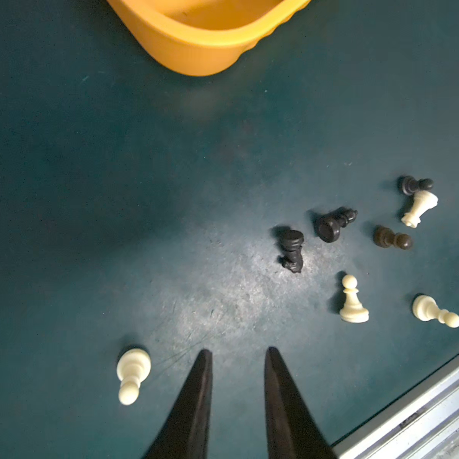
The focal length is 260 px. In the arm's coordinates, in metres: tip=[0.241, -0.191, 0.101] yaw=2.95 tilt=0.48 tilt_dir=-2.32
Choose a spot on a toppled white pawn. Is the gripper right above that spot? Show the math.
Toppled white pawn: at (135, 364)
Where the gripper would land: (204, 291)
Gap right in the picture ≈ -0.046 m
Gap up in the picture ≈ -0.040 m
Picture right, in the arm's axes = (cos(yaw), sin(yaw)) = (cos(2.95), sin(2.95)) = (-0.982, 0.190)
Picture up, in the arm's axes = (-sin(yaw), cos(yaw)) = (-0.190, -0.982)
Move = gap right × picture right + gap up × picture up = -0.046 × (-0.982, 0.190) + (-0.040) × (-0.190, -0.982) = (0.053, 0.031) m
New position = tip + move = (0.241, -0.191) + (0.053, 0.031) = (0.294, -0.160) m
Distance to move = √(0.053² + 0.031²) = 0.061 m
Lined up (within 0.02 m)? 0.061 ≥ 0.02, so no
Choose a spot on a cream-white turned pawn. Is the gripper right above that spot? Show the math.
Cream-white turned pawn: at (425, 310)
Where the gripper would land: (204, 291)
Gap right in the picture ≈ 0.191 m
Gap up in the picture ≈ -0.029 m
Picture right, in the arm's axes = (cos(yaw), sin(yaw)) = (cos(2.95), sin(2.95)) = (-0.982, 0.190)
Picture up, in the arm's axes = (-sin(yaw), cos(yaw)) = (-0.190, -0.982)
Move = gap right × picture right + gap up × picture up = 0.191 × (-0.982, 0.190) + (-0.029) × (-0.190, -0.982) = (-0.182, 0.065) m
New position = tip + move = (0.241, -0.191) + (-0.182, 0.065) = (0.059, -0.126) m
Distance to move = √((-0.182)² + 0.065²) = 0.193 m
Lined up (within 0.02 m)? 0.193 ≥ 0.02, so no
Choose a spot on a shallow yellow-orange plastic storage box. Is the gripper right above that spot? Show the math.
Shallow yellow-orange plastic storage box: at (196, 35)
Where the gripper would land: (204, 291)
Gap right in the picture ≈ -0.010 m
Gap up in the picture ≈ 0.123 m
Picture right, in the arm's axes = (cos(yaw), sin(yaw)) = (cos(2.95), sin(2.95)) = (-0.982, 0.190)
Picture up, in the arm's axes = (-sin(yaw), cos(yaw)) = (-0.190, -0.982)
Move = gap right × picture right + gap up × picture up = -0.010 × (-0.982, 0.190) + 0.123 × (-0.190, -0.982) = (-0.014, -0.123) m
New position = tip + move = (0.241, -0.191) + (-0.014, -0.123) = (0.227, -0.314) m
Distance to move = √((-0.014)² + (-0.123)²) = 0.124 m
Lined up (within 0.02 m)? 0.124 ≥ 0.02, so no
